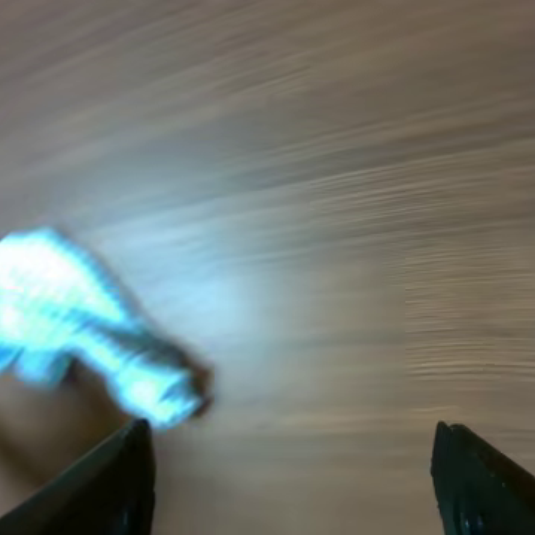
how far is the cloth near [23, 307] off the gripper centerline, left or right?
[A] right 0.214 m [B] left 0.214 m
[B] left 0.214 m
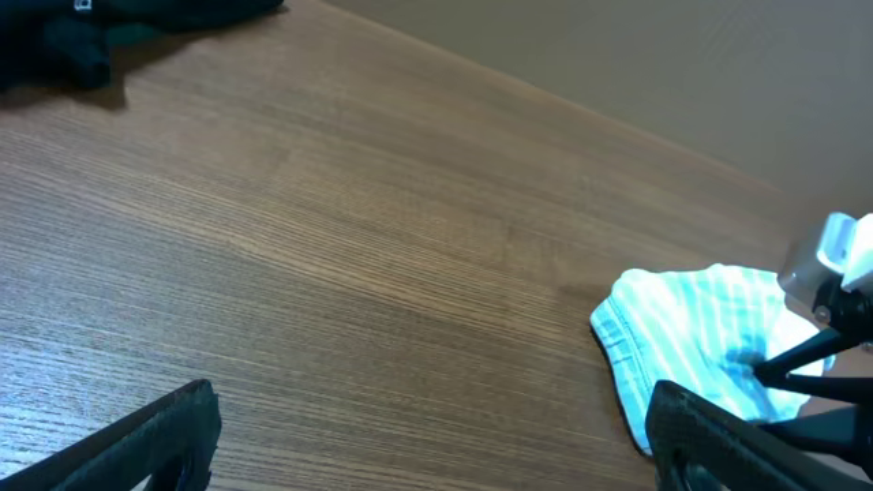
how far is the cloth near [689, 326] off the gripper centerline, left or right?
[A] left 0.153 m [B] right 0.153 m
[B] right 0.153 m
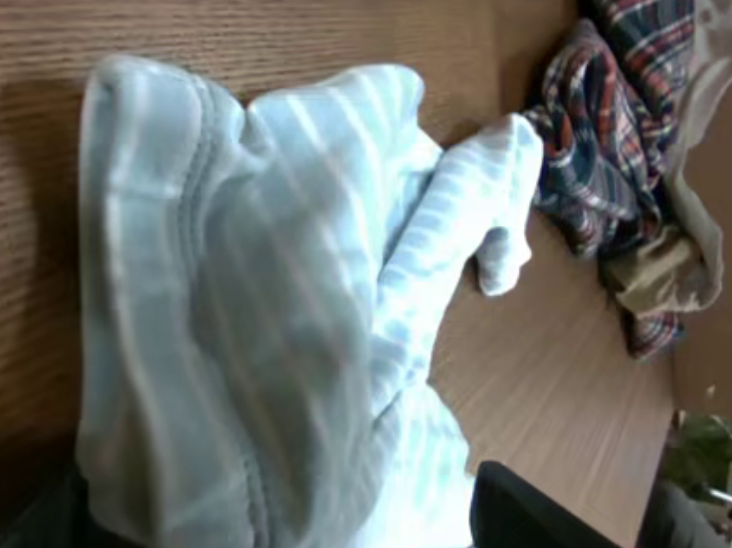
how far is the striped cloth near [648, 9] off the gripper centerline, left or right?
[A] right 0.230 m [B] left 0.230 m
[A] right 0.230 m
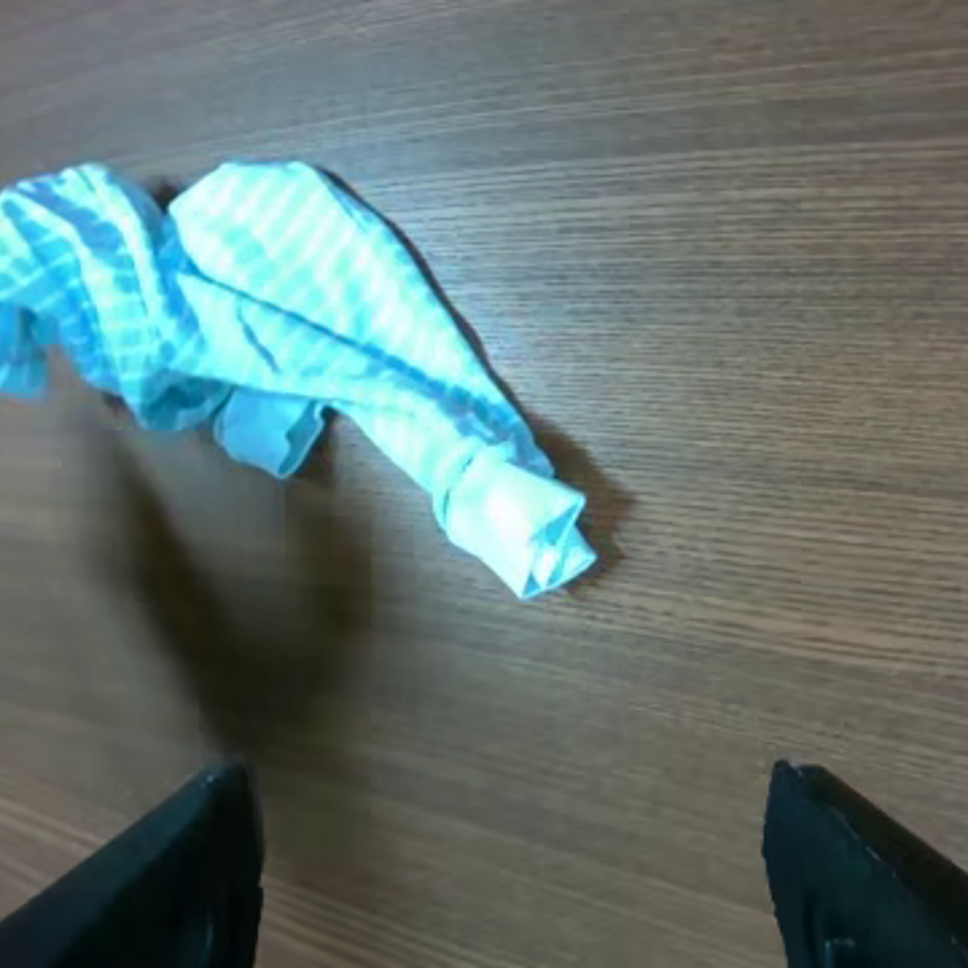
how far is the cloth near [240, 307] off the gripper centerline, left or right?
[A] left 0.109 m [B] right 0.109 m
[A] left 0.109 m
